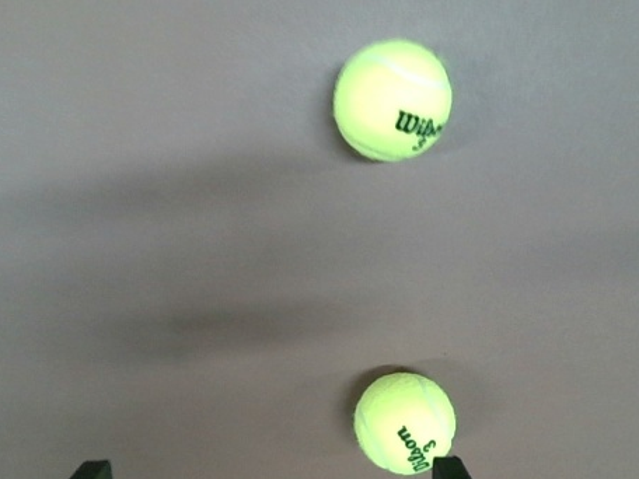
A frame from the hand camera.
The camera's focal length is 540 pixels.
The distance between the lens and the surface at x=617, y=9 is 34.3 centimeters.
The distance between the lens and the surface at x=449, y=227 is 37.1 centimeters.
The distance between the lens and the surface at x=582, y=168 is 36.3 centimeters.
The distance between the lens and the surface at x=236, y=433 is 40.3 centimeters.
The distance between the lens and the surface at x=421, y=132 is 30.5 centimeters.
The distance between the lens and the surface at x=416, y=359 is 39.1 centimeters.
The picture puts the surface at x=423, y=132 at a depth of 30.6 centimeters.
